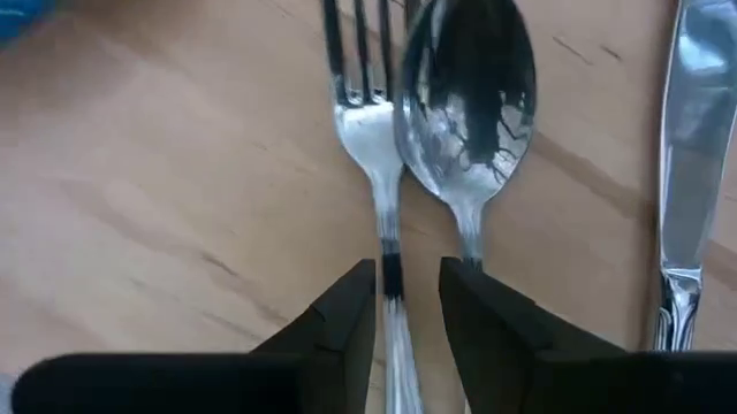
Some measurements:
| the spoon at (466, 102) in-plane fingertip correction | 16 mm to the right and 47 mm up |
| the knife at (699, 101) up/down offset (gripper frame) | 47 mm up |
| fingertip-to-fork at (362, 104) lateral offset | 13 mm to the left |
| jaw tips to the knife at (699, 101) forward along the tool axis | 13 mm |
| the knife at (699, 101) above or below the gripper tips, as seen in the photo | above |
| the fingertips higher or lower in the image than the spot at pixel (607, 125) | lower |
